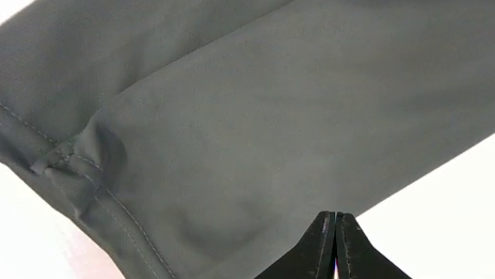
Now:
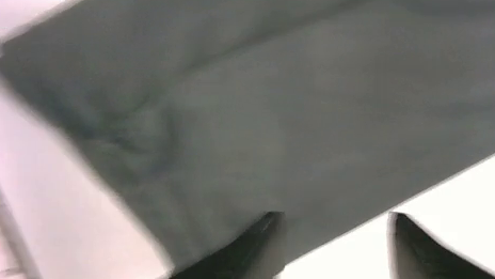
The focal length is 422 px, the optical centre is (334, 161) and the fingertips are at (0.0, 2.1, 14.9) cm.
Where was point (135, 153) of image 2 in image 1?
[73, 177]
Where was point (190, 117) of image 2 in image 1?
[128, 134]
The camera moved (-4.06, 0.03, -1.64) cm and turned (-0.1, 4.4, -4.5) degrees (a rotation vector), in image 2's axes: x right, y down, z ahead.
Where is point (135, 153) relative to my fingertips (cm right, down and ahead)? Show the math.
Same point in image 1: (73, 177)
Lens distortion: small
With the camera's turn undone = (73, 177) rotated by (0.1, -4.4, 4.5) degrees = (25, 154)
Parallax in x = 25 - 135 = -110 px
Pixels from centre = 25 - 334 = -309 px
Depth = (focal length · move right - pixels from centre · move ahead) / parallax = (422 · (-4.06) - (-309) · (-1.64)) / (-110) = (-1713.32 - 506.76) / (-110) = -2220.08 / (-110) = 20.2 cm
Right of the camera = (x - centre x) · depth / focal length = (135 - 334) · 20.2 / 422 = -9.5 cm
Down from the camera = (y - centre y) · depth / focal length = (153 - 161) · 20.2 / 422 = -0.4 cm
From the fingertips = (right, down, depth) - fingertips = (-9.5, -0.4, 20.2) - (0.0, 2.1, 14.9) = (-9.5, -2.5, 5.3) cm
Between the fingers? no
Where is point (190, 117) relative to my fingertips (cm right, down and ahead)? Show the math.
Same point in image 1: (128, 134)
Lens distortion: small
With the camera's turn undone = (128, 134) rotated by (0.1, -4.4, 4.5) degrees = (89, 114)
Parallax in x = 89 - 190 = -101 px
Pixels from centre = 89 - 334 = -245 px
Depth = (focal length · move right - pixels from centre · move ahead) / parallax = (422 · (-4.06) - (-245) · (-1.64)) / (-101) = (-1713.32 - 401.8) / (-101) = -2115.12 / (-101) = 20.9 cm
Right of the camera = (x - centre x) · depth / focal length = (190 - 334) · 20.9 / 422 = -7.1 cm
Down from the camera = (y - centre y) · depth / focal length = (117 - 161) · 20.9 / 422 = -2.2 cm
From the fingertips = (right, down, depth) - fingertips = (-7.1, -2.2, 20.9) - (0.0, 2.1, 14.9) = (-7.1, -4.3, 6.0) cm
Between the fingers? no
